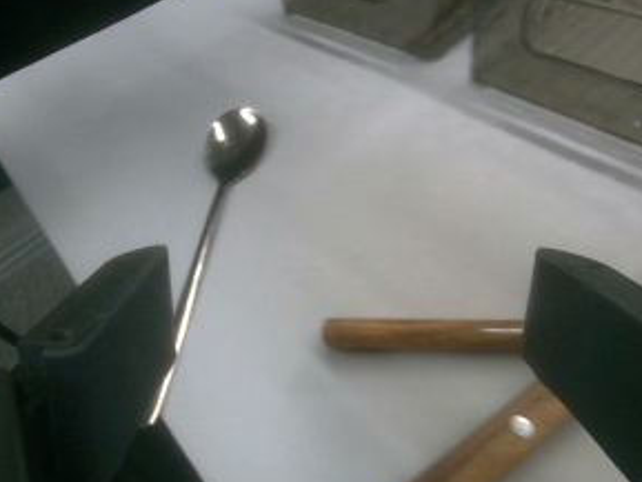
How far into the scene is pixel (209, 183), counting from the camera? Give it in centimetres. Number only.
27.0
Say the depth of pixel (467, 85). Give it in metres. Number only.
0.289
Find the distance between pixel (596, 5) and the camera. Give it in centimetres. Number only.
20.8
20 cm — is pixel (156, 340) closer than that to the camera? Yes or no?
Yes
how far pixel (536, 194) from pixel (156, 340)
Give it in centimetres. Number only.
19.9
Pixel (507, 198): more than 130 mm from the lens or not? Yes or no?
Yes
